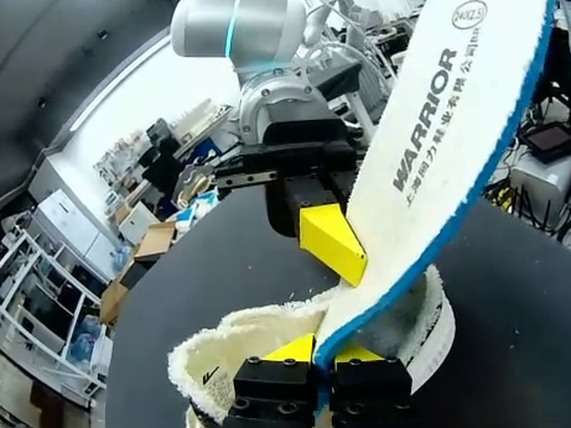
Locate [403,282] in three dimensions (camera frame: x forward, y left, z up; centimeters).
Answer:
(7.3, -3.6, -2.1)

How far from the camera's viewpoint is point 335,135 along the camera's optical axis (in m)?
0.193

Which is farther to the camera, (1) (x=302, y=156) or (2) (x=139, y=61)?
(2) (x=139, y=61)

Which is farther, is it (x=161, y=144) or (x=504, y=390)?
(x=161, y=144)

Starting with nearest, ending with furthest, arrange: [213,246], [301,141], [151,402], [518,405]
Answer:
[518,405]
[301,141]
[151,402]
[213,246]

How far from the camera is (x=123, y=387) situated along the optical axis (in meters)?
0.328

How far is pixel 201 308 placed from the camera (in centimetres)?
34.7

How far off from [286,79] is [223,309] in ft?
0.923

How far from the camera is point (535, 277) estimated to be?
0.122 metres

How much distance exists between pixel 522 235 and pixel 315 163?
183mm

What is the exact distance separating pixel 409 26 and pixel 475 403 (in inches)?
250.61

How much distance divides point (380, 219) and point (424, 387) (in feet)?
0.425

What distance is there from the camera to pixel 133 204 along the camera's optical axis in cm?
391.5

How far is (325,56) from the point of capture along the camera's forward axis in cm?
179.0

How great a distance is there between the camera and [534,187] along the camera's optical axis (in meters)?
0.599

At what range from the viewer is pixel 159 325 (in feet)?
1.275

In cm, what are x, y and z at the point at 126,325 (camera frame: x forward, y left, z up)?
(48.5, 37.9, -24.2)
